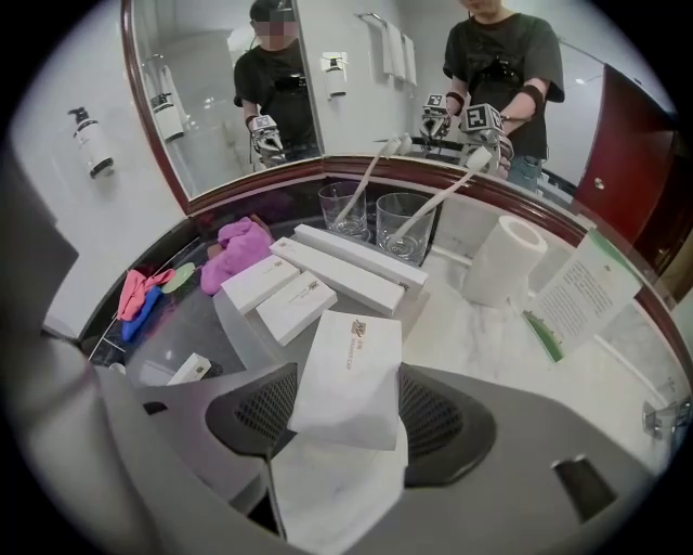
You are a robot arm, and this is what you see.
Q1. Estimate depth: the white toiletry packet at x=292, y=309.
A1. The camera is separated from the white toiletry packet at x=292, y=309 by 154 mm.

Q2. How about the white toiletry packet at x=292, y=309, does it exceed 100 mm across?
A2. No

